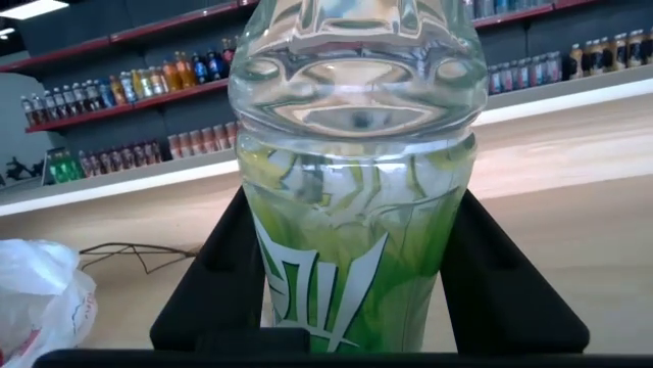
Prompt: How far does point <562, 242> sit from point <211, 189>?
(a) 0.99 m
(b) 0.59 m
Response: (b)

Prompt: How far does point <188, 131> sit from point <59, 138>?
(a) 0.74 m
(b) 0.37 m
Response: (a)

Prompt: How far does point <563, 257> sit from point <56, 104>?
(a) 6.82 m
(b) 3.91 m
(c) 2.24 m
(d) 11.89 m
Response: (c)

Prompt: Let me know the depth of point <211, 189>.
(a) 1.56 m
(b) 0.66 m
(c) 1.02 m
Response: (b)

Prompt: Depth of point <562, 242> from the viewer?
(a) 0.63 m
(b) 0.43 m
(c) 0.30 m
(d) 0.91 m
Response: (b)

Prompt: Is point <144, 65> in excess of 1 m from the lens?
(a) No
(b) Yes
Response: (b)

Prompt: What's the camera depth reading for point <563, 257>?
(a) 1.13 m
(b) 0.41 m
(c) 0.24 m
(d) 0.68 m
Response: (b)

Prompt: please estimate depth for point <59, 138>
(a) 4.08 m
(b) 0.97 m
(c) 1.99 m
Response: (c)

